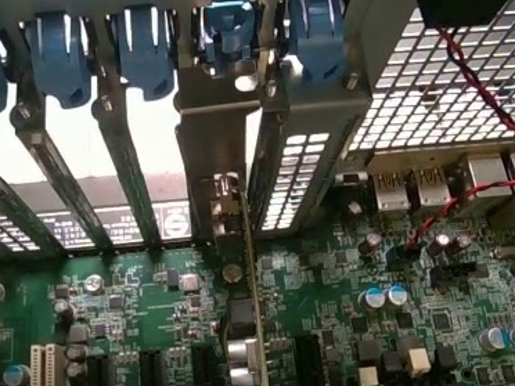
the move from the motherboard at pixel (481,307) to the blue latch at pixel (140,43) in camera left/right, up/down, forward/back? Give it in mm.
Answer: Left by 129 mm, up by 79 mm, back by 99 mm.
Hey, can you tell me if the blue latch at pixel (140,43) is wider than 30 mm?
Answer: No.
